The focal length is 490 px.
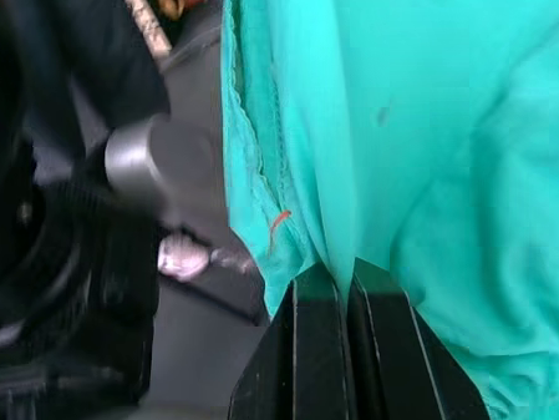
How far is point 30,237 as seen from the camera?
245 millimetres

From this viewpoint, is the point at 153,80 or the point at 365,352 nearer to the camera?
the point at 365,352

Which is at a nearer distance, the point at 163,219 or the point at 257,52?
the point at 257,52

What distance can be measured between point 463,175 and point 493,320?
0.04m

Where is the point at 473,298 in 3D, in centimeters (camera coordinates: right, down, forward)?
(4.6, 2.1, 11.2)

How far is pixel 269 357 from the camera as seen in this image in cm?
6.6

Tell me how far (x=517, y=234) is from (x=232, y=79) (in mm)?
79

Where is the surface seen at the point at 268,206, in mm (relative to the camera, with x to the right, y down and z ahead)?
(-2, -1, 105)

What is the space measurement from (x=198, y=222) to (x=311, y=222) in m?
0.36

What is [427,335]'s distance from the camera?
0.07 m

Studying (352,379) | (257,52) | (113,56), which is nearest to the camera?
(352,379)

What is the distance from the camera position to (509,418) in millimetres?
101

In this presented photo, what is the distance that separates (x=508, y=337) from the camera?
105 mm

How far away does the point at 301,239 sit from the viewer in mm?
92

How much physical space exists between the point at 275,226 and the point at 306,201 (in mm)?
16

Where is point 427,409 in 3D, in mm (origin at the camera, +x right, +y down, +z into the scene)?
(19, 25, 61)

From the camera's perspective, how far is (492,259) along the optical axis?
0.379 ft

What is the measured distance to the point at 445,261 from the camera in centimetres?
11.9

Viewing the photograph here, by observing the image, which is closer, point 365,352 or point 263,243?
point 365,352

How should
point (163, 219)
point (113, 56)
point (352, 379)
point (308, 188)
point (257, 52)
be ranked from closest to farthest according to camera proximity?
1. point (352, 379)
2. point (308, 188)
3. point (257, 52)
4. point (163, 219)
5. point (113, 56)

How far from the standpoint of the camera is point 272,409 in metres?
0.06

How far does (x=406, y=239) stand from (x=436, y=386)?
67 millimetres

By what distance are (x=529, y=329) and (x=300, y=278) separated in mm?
61
